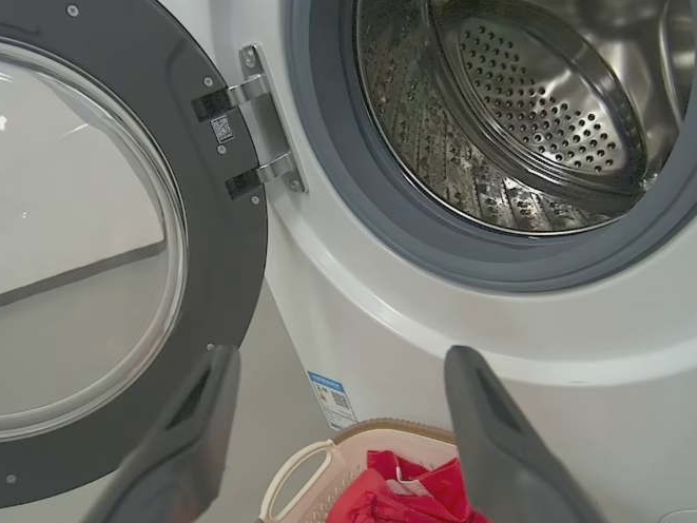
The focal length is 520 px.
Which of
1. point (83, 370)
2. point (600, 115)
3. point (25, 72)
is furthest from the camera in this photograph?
point (600, 115)

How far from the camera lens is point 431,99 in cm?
62.4

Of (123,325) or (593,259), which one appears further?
(123,325)

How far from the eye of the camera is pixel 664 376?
0.346 metres

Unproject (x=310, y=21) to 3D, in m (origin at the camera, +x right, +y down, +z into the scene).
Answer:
(-0.030, -0.182, 0.397)

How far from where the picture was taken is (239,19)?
16.96 inches

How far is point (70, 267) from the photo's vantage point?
0.406 metres

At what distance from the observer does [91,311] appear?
42.1cm

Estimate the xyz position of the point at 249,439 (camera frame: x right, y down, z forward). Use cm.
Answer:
(-14.8, 26.3, 75.6)

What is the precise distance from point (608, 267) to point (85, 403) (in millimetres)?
425

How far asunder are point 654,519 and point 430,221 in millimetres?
298

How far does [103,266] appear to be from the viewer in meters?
0.418

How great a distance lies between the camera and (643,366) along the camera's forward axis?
1.185 feet

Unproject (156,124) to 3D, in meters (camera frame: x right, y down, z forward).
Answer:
(-0.152, -0.108, 0.403)

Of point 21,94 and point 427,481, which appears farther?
point 427,481

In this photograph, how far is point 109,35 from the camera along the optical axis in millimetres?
372

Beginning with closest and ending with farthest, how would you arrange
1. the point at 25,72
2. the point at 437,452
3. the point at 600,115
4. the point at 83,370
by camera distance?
the point at 25,72 < the point at 83,370 < the point at 437,452 < the point at 600,115

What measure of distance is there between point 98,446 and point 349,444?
246 millimetres

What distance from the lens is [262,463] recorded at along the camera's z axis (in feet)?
2.325

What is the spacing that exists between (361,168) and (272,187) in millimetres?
94

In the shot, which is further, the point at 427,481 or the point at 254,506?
the point at 254,506

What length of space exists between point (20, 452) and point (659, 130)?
0.714m

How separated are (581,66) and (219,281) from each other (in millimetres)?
467
